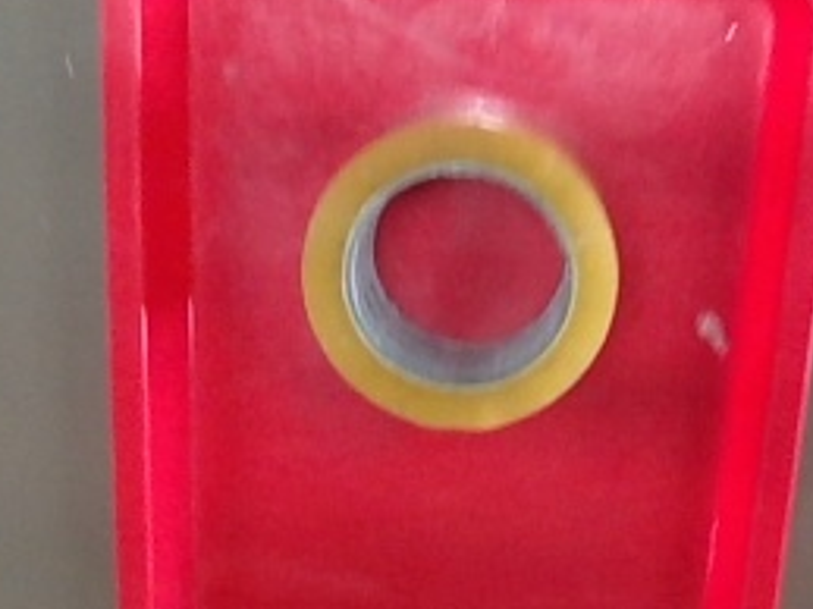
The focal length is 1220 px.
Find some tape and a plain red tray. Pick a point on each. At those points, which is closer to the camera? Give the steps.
Tape: at (431, 378), depth ≈ 45.8 cm
Plain red tray: at (550, 579), depth ≈ 51.5 cm
Depths: 45.8 < 51.5
Answer: tape
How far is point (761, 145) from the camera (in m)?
0.46
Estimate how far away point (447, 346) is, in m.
0.48
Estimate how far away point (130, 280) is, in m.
0.46
